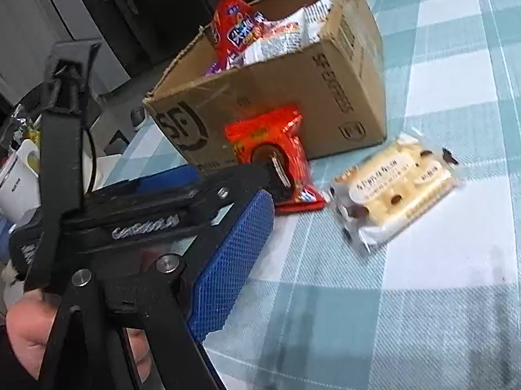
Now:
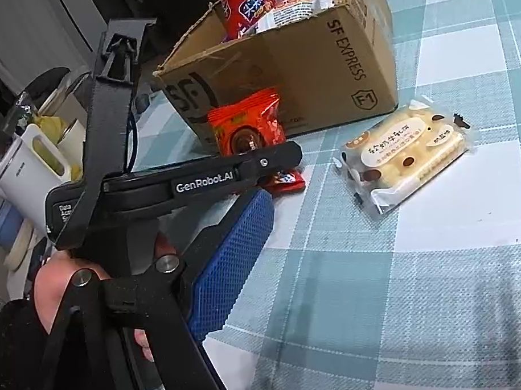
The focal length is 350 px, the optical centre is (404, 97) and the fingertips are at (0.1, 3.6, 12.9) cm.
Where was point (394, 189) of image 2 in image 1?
[381, 227]
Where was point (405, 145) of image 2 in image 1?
[392, 181]
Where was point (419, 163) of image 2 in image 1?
[407, 200]
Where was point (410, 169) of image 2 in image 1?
[398, 207]
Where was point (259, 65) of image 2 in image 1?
[247, 96]
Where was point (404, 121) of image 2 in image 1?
[392, 156]
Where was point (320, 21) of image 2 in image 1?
[305, 55]
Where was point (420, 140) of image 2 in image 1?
[408, 177]
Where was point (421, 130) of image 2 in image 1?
[409, 166]
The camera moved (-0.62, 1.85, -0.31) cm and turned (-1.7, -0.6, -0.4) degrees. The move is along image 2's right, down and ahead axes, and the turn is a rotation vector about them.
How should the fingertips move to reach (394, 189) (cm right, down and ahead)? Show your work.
In image 1: (381, 227)
Lens distortion: too large to triangulate
Depth by eye: about 22.6 cm
Right of the camera: about -0.7 cm
Down from the camera: about 6.1 cm
From the fingertips = (right, down, depth) - fingertips = (-0.7, 6.1, 22.6) - (0.1, 3.6, 12.9) = (-0.8, 2.5, 9.7) cm
Would closing now pinch that exact spot? no
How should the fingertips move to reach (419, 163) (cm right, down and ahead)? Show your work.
In image 1: (407, 200)
Lens distortion: too large to triangulate
Depth by eye: about 23.6 cm
Right of the camera = (x - centre x) * depth / focal length = (419 - 404) * 23.6 / 350 = 1.0 cm
Down from the camera = (y - centre y) * depth / focal length = (163 - 97) * 23.6 / 350 = 4.5 cm
From the fingertips = (right, down, depth) - fingertips = (1.0, 4.5, 23.6) - (0.1, 3.6, 12.9) = (0.9, 0.9, 10.7) cm
Would closing now pinch that exact spot? no
